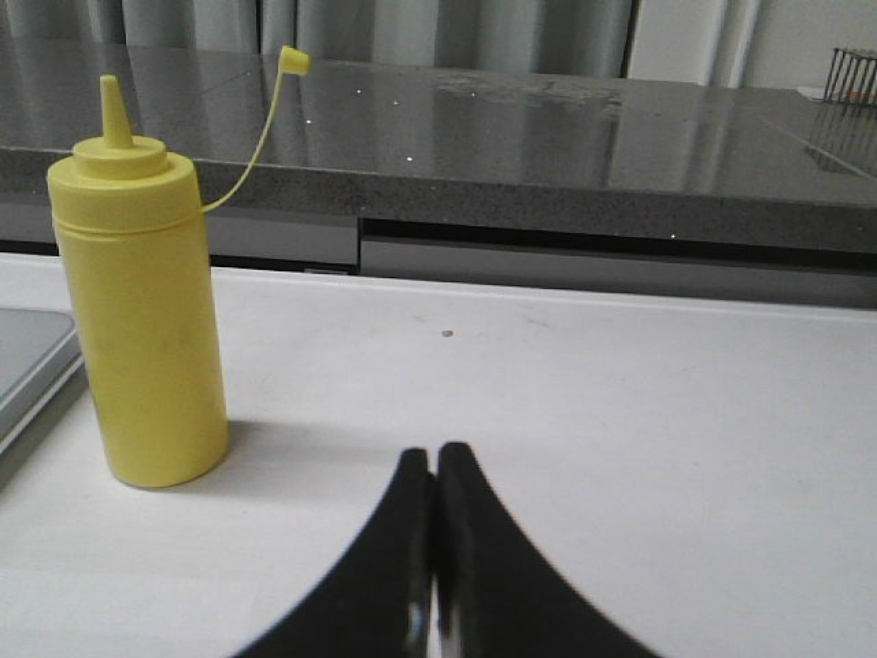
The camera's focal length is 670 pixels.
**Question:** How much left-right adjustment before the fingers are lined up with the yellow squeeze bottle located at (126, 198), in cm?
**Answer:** 13.2 centimeters left, more or less.

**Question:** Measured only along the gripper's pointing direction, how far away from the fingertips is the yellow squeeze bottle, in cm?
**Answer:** Something like 18.2 centimeters.

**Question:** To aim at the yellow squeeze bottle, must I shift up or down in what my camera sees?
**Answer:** Nudge it up.

